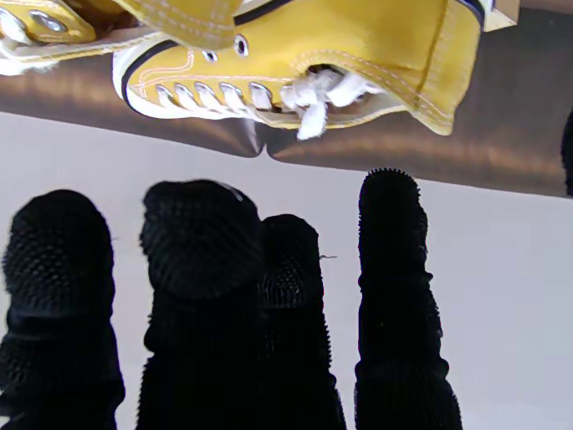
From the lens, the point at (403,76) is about 141 mm away.
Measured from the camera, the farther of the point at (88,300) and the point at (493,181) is the point at (493,181).
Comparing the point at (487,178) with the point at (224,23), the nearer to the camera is the point at (224,23).
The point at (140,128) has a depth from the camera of 363 mm.
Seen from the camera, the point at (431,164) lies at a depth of 409 mm.
